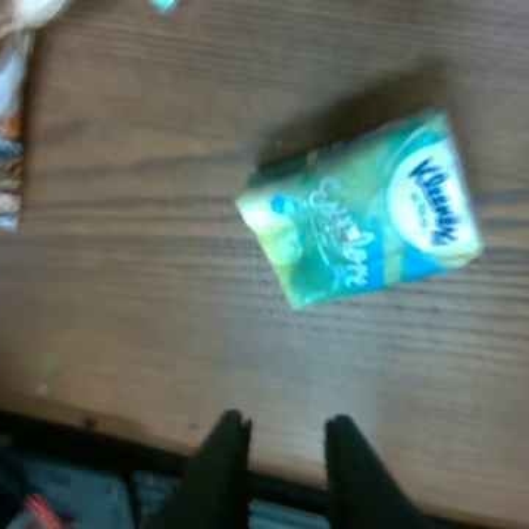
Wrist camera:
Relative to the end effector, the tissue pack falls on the right.
